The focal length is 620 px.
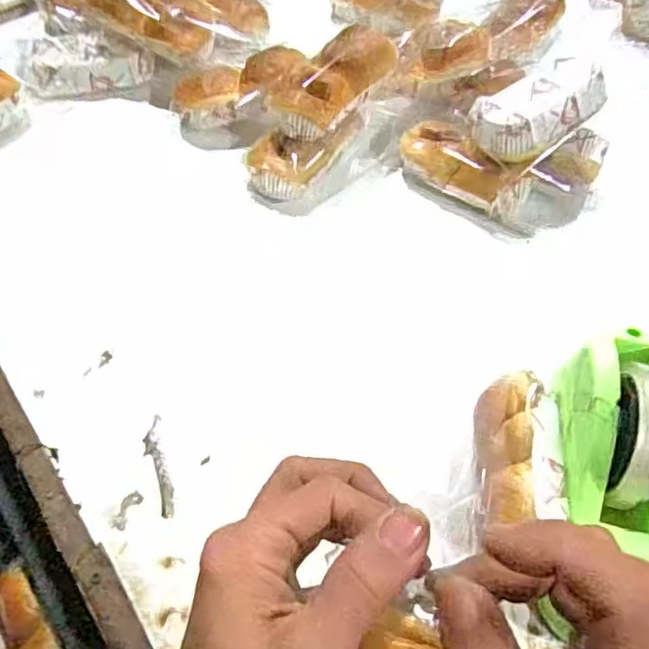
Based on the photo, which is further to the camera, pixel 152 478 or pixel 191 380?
pixel 191 380

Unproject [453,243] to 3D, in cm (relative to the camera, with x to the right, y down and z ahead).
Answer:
(12.9, -8.1, 62.0)

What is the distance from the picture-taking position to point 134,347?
0.53 metres

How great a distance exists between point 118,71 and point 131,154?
11.1cm

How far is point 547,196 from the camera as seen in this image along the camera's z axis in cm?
61.7

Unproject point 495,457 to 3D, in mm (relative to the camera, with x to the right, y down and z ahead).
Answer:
(121, 94, 436)

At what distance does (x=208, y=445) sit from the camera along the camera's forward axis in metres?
0.48

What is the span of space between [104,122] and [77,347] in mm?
303

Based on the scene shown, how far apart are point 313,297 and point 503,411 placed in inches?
8.37

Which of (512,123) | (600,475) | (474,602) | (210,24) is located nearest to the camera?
(474,602)

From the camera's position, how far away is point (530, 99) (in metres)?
0.58

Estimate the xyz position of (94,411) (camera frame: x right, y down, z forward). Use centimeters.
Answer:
(-18.3, 6.9, 49.2)

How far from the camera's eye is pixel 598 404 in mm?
402

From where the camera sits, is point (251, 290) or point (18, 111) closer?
point (251, 290)

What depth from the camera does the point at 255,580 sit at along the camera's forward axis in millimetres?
206

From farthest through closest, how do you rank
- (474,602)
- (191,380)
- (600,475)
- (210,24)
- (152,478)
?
(210,24) > (191,380) > (152,478) > (600,475) > (474,602)

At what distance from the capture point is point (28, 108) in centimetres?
68.2

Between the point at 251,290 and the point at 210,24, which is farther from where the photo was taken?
the point at 210,24

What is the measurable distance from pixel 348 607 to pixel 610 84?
765mm

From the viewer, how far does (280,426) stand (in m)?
0.50

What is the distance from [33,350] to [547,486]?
1.362 ft

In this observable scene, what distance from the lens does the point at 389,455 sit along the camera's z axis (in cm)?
49.4

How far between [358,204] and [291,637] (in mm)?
499
